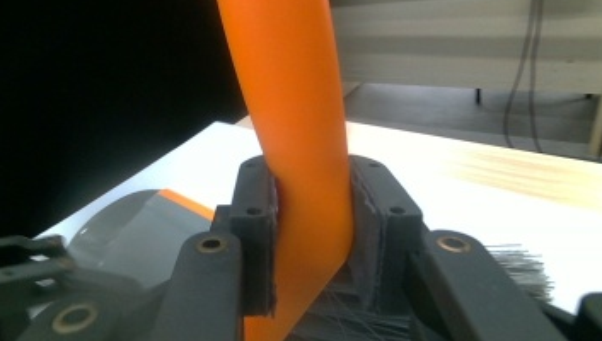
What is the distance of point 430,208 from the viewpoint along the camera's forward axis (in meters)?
0.351

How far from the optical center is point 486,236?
313mm

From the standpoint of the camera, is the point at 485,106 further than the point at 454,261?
Yes

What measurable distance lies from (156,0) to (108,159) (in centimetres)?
41.4

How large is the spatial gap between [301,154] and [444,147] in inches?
16.31

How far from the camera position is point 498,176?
398 millimetres

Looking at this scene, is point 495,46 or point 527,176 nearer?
point 527,176

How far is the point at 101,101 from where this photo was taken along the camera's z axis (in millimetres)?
789

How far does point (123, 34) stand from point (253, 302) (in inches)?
36.00

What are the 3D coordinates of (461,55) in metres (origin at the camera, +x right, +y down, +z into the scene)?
(0.566, -0.409, 1.344)

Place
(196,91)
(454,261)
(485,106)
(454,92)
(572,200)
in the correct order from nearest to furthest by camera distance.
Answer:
(454,261), (572,200), (196,91), (485,106), (454,92)

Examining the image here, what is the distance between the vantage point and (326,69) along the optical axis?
0.083 m

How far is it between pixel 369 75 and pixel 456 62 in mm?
360

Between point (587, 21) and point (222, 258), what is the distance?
141.0 centimetres

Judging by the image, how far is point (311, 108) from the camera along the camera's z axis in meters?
0.082

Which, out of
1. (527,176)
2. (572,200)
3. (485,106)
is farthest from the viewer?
(485,106)

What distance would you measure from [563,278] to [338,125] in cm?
26.6

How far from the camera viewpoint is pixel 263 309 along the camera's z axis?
0.077 metres

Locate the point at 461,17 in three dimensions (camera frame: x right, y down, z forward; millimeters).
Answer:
(540, -517, 1277)

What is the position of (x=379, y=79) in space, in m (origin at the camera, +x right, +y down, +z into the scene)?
(0.330, -0.387, 1.590)

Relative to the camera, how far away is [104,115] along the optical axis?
79.6 cm

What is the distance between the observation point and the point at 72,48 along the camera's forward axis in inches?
28.69

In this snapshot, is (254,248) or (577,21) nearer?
(254,248)
